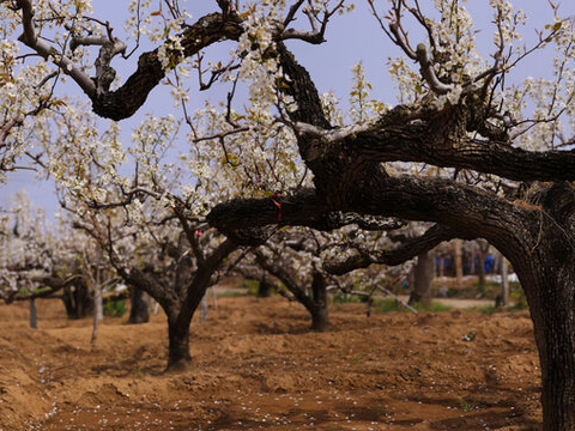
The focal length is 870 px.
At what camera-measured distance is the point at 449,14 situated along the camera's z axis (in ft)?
21.8

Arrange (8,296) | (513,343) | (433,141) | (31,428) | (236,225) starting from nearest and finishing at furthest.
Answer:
1. (433,141)
2. (236,225)
3. (31,428)
4. (513,343)
5. (8,296)

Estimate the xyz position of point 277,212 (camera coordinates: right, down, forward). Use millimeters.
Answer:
(-84, -26, 7451)

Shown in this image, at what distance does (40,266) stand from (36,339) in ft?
21.5

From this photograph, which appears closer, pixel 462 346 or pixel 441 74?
pixel 441 74

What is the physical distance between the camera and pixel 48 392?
11092 millimetres

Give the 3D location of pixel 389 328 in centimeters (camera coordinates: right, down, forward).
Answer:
(208, 229, 1745)

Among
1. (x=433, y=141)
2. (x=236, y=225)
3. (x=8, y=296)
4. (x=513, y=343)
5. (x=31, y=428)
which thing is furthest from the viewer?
(x=8, y=296)

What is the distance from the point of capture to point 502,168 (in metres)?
6.42

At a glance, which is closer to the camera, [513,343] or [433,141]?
[433,141]

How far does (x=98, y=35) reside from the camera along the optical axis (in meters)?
6.78

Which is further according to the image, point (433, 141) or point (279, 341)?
point (279, 341)

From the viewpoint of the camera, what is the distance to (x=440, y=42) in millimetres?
6699

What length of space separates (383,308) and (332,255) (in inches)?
564

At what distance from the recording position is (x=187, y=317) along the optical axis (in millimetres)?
12592

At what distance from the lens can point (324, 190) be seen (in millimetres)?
6650

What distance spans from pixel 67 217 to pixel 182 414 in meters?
5.17

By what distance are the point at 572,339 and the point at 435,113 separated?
2.33 m

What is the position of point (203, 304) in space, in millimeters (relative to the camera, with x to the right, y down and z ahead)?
(-2103, 2235, 21791)

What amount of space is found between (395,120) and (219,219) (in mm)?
2387

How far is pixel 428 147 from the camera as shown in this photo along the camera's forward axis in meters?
6.19

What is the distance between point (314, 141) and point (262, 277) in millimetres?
12232

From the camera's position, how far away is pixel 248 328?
20037 millimetres
